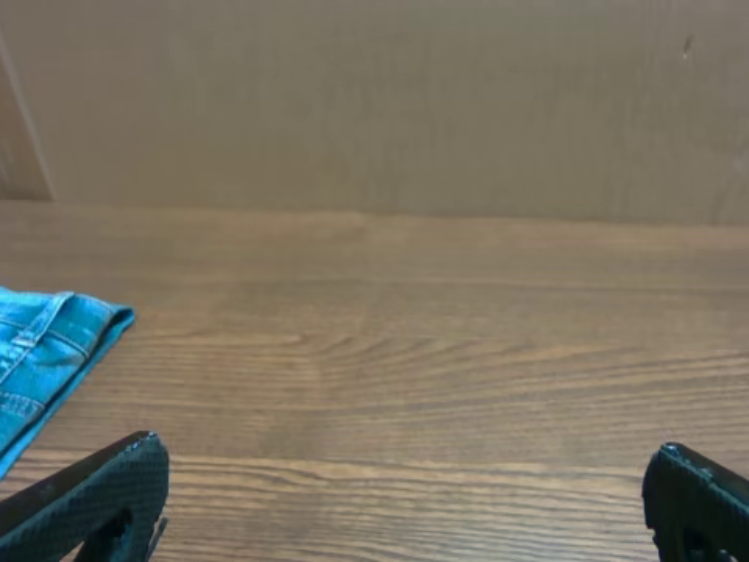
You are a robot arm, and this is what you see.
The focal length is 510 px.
Along the approach vector, what's the offset from the TCP to the jeans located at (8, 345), in centimetres? Round it. Say it as you would aloud.
Answer: nineteen centimetres
Does the end effector have to travel left to line up with the jeans? Answer yes or no.
Answer: yes
